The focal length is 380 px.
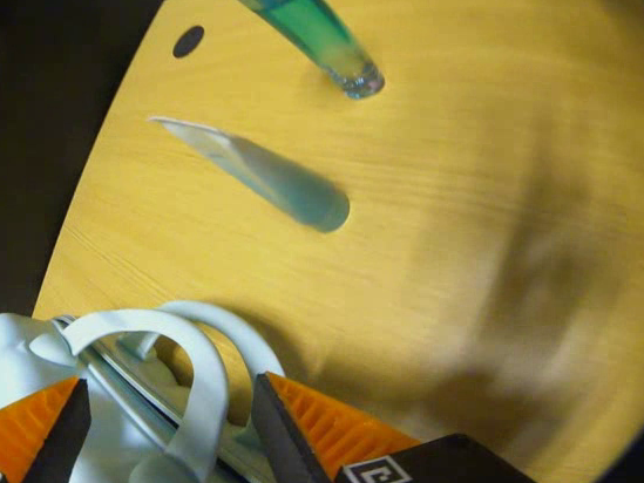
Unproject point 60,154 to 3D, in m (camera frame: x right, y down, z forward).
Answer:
(-0.330, -0.133, 0.382)

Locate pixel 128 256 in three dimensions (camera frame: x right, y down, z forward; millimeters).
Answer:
(-201, 19, 353)

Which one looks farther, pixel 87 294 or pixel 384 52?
pixel 87 294

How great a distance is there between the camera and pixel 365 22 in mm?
282

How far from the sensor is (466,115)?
0.229 m

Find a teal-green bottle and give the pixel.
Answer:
[298, 25]

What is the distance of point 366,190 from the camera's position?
0.832ft

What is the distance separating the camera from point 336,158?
10.62 inches

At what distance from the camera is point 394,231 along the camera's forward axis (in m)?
0.238

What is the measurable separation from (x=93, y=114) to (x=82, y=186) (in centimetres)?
11.9

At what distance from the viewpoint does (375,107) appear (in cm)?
26.3

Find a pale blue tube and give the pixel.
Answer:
(264, 176)

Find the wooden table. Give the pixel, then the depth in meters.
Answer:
(480, 209), 0.215 meters

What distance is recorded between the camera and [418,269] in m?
0.225

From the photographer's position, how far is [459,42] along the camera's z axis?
0.238 m

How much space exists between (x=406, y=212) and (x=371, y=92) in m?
0.108

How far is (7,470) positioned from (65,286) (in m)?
0.419

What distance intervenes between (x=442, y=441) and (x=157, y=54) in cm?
55.1

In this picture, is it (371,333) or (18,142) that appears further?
(18,142)
